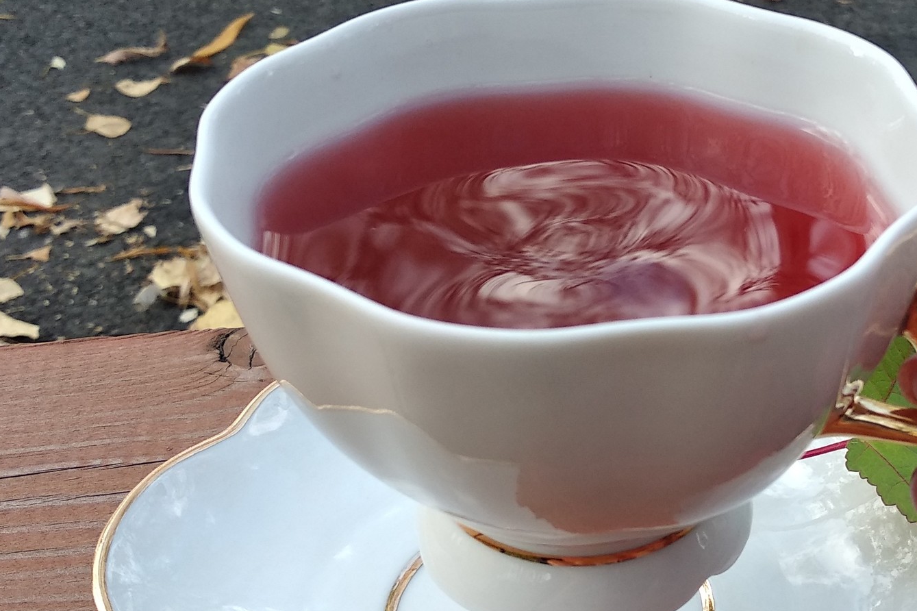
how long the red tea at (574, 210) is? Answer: 93 mm.
